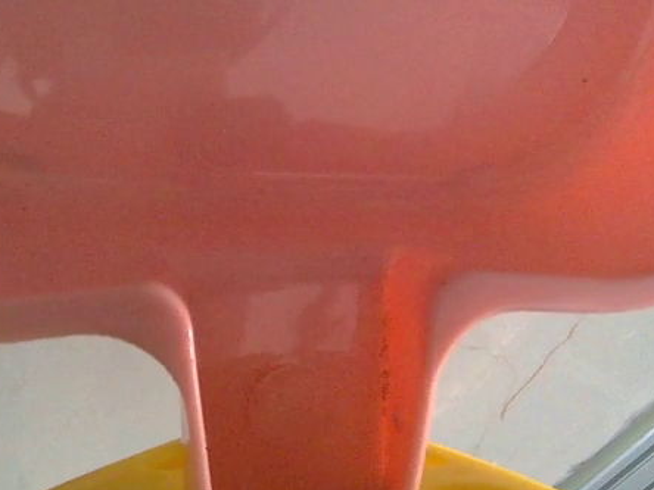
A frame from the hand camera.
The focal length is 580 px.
Which is at a greater distance from the camera, the pink plastic dustpan at x=285, y=115 or pixel x=231, y=246? Answer in a sentence.
It's the pink plastic dustpan at x=285, y=115.
Looking at this photo, what's the depth of pixel x=230, y=414? Answer in millimetres. Answer in a sentence.
It's roughly 60 millimetres from the lens.
I'd like to know the distance between the pink plastic dustpan at x=285, y=115 and pixel x=230, y=414. Answer in millimetres. Answer in a sentence.
They're about 48 millimetres apart.
